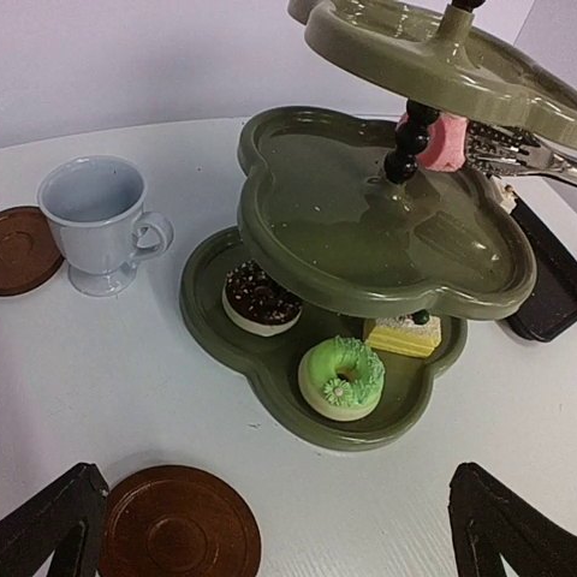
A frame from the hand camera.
A horizontal scan of the image sees the yellow cake at pixel (402,334) before the chocolate cake at pixel (261,297). At which edge, right or left, does the scan finish?
left
Is a leftward move in the image the correct choice for getting from the green doughnut cake at pixel (341,375) to the pink cake at pixel (441,143)?
no
Moving a pointer leftward across the image, is the yellow cake at pixel (402,334) reached after the chocolate cake at pixel (261,297)?
no
Suppose the image is mirrored across its vertical midline. Is the pink cake at pixel (441,143) then left or right of centre?
left
